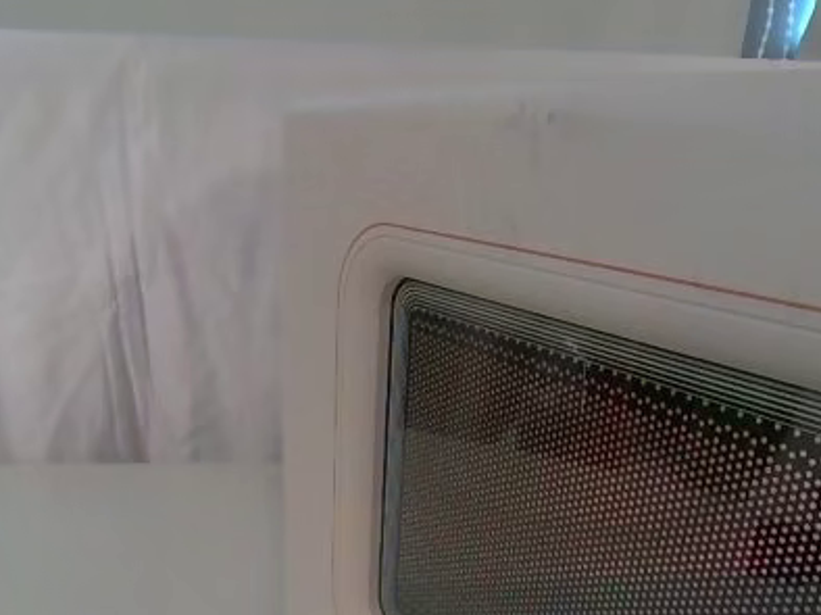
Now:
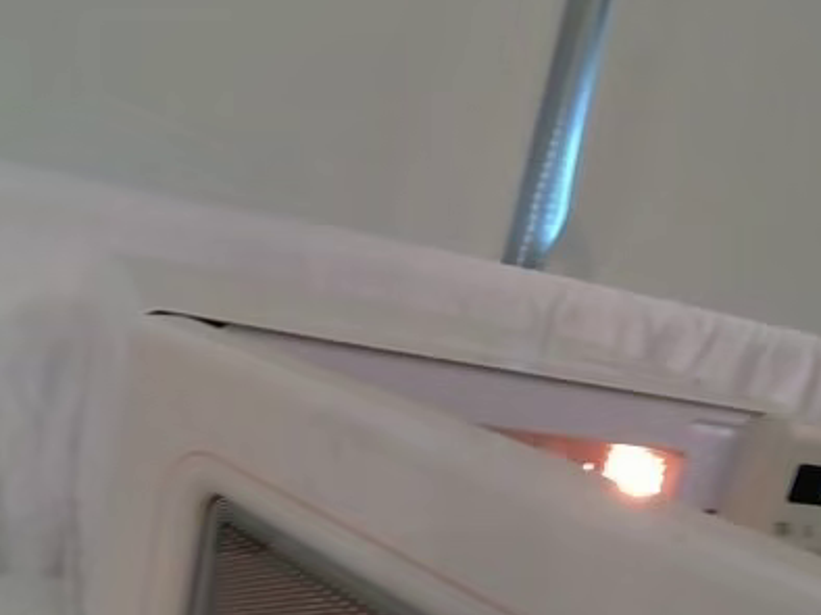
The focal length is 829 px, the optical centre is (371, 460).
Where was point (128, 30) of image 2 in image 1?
out of view
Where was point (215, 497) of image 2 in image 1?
[400, 281]
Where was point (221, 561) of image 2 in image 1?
[415, 359]
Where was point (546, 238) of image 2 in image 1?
[791, 30]
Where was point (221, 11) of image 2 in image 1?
out of view
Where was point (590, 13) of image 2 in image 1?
out of view
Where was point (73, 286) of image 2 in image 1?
[258, 158]
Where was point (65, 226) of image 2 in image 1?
[242, 93]
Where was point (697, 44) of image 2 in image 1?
out of view
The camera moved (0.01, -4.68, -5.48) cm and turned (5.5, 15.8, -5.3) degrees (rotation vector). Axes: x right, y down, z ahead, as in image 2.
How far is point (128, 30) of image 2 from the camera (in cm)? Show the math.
In image 1: out of view, so can't triangulate
Depth by eye ≈ 84.4 cm
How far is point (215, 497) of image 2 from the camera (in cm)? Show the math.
In image 1: (400, 281)
Lens distortion: small
With the camera's turn undone = (400, 281) rotated by (-5.5, -15.8, 5.3) degrees = (182, 352)
Shift in y = 352 − 497 = -145 px
Pixels from centre = 352 − 460 = -108 px
Depth = (focal length × move down − pixels from centre × move ahead) ÷ shift = (829 × (-4.68) − (-108) × (-5.48)) ÷ (-145) = (-3879.72 − 591.84) ÷ (-145) = -4471.56 ÷ (-145) = 30.8 cm
